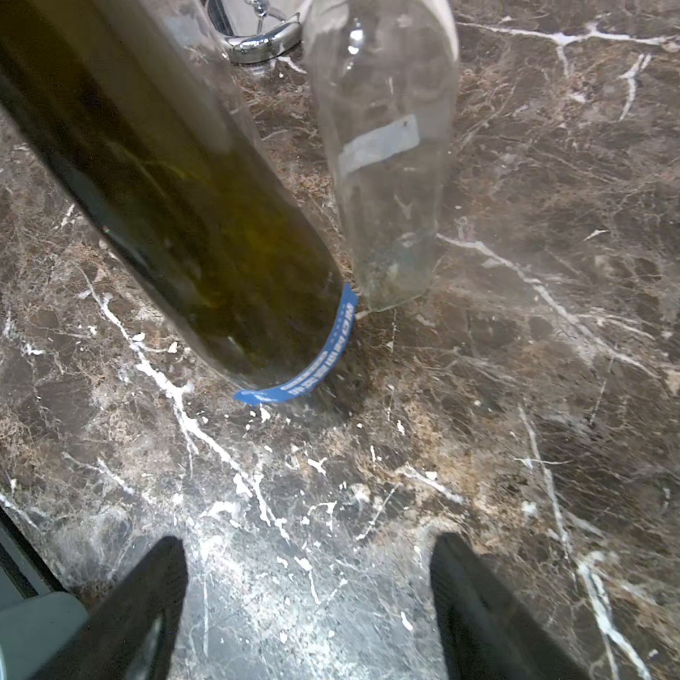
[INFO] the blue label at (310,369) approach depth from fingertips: 7.4 cm
